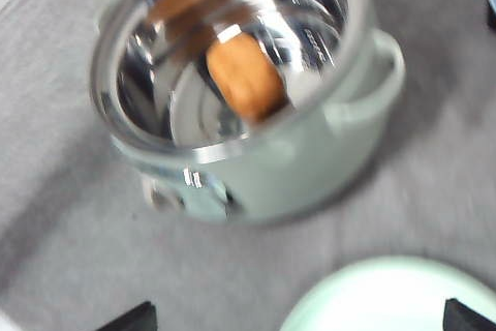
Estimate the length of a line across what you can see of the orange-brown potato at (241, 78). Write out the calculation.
True span ≈ 5.1 cm
Opposite edges: (221, 92), (269, 60)
Apparent span = sqrt((269 - 221)^2 + (92 - 60)^2) = 58 px
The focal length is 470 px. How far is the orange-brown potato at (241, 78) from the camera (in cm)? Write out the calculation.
Distance from the camera = focal length * true span / apparent span = 470 * 5.1 / 58 = 41.3 cm
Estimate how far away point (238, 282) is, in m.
0.425
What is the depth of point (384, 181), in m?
0.424
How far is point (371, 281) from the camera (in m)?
0.370
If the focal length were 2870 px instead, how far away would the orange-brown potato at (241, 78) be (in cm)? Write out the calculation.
Distance from the camera = focal length * true span / apparent span = 2870 * 5.1 / 58 = 252.4 cm
